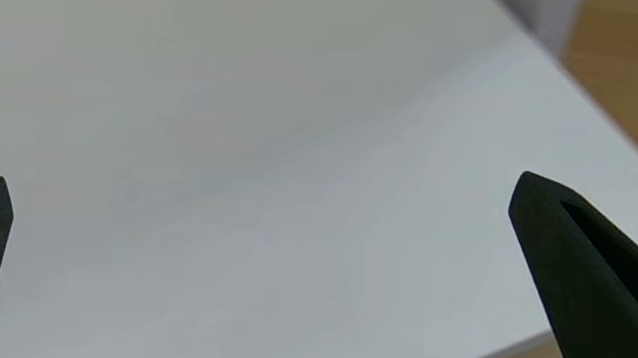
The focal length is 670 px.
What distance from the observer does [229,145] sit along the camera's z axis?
0.411 meters

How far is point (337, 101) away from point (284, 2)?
9.8 centimetres

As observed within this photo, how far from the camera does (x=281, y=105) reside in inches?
17.05

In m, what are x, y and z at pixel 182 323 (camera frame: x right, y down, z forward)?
(-0.071, 0.076, 0.339)

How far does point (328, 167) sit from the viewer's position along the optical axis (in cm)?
40.8

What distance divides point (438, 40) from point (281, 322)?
234 millimetres

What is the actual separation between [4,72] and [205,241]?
198mm

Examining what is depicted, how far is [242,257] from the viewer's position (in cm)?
36.6

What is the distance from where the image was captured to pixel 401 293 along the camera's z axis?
0.365m

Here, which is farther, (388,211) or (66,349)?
(388,211)

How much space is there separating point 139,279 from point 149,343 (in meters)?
0.038

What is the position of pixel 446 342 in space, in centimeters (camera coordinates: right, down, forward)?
(6.3, 8.3, 35.1)

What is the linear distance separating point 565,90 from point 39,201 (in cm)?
33.5

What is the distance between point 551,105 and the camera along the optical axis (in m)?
0.451

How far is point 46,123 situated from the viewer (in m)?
0.407

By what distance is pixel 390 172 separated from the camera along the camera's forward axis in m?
0.411

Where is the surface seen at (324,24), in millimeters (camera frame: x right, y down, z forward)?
(2, -106, 479)

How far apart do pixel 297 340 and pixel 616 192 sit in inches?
8.08

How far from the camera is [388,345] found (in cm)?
34.7

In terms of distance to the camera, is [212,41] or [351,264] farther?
[212,41]
